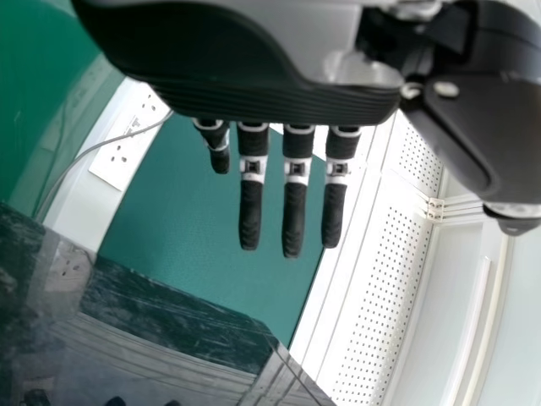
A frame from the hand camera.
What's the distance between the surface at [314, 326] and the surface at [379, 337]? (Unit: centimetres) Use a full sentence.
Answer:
The distance from the surface at [314, 326] to the surface at [379, 337] is 16.2 centimetres.
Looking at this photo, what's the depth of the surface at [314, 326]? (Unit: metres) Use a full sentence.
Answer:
In this image, the depth of the surface at [314, 326] is roughly 0.617 metres.
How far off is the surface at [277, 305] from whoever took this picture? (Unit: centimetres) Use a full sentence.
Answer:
The estimated depth of the surface at [277, 305] from the camera is 62.1 centimetres.
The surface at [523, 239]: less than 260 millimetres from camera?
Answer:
no
